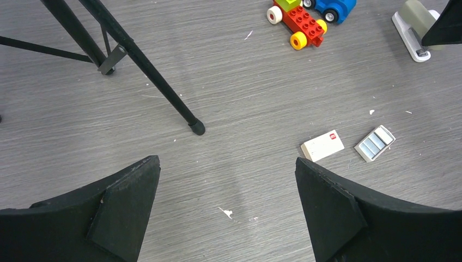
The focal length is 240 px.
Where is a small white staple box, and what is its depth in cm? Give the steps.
Position in the image: (323, 146)
Edge pixels: (304, 154), (339, 138)
Span in pixels = sqrt((339 - 304)^2 + (154 - 138)^2) = 38 px
Real span ≈ 5.8 cm
Depth = focal length * real span / span in pixels = 240 * 5.8 / 38 = 36.6 cm
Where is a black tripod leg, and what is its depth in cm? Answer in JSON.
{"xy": [113, 30], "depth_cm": 20.8}
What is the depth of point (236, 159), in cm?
34.5
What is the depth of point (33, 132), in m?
0.34
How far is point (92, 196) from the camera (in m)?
0.08
